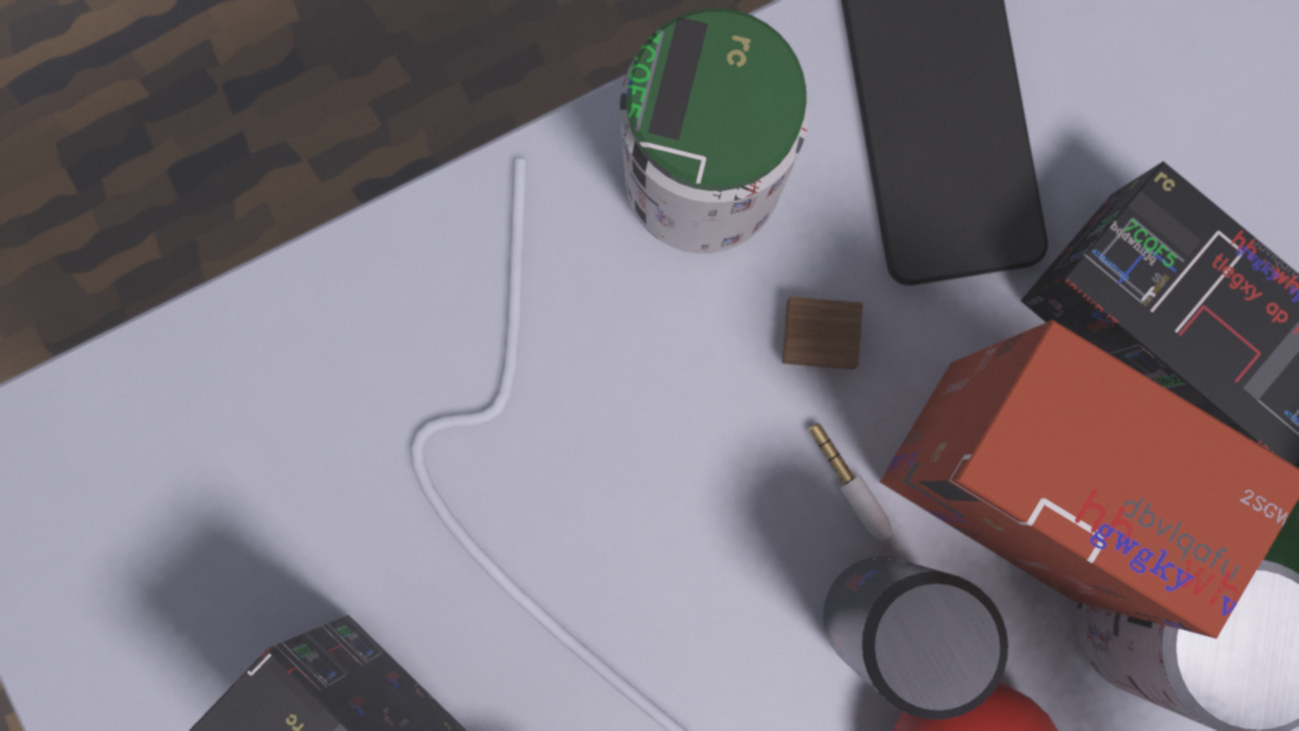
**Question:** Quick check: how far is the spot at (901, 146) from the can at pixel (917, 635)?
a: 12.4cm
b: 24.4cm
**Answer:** b

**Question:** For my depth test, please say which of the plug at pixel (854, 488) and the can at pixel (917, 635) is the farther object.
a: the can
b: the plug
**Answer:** b

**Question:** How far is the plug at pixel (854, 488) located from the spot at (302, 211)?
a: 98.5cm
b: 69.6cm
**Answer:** a

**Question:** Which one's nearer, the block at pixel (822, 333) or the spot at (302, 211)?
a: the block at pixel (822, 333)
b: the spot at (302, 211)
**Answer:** a

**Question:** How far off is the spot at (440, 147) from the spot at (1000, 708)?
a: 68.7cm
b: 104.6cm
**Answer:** b

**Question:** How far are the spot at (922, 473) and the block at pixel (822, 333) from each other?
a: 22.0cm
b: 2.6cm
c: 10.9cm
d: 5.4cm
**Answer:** c

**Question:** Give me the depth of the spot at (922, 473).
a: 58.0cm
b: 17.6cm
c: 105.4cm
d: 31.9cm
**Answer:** a

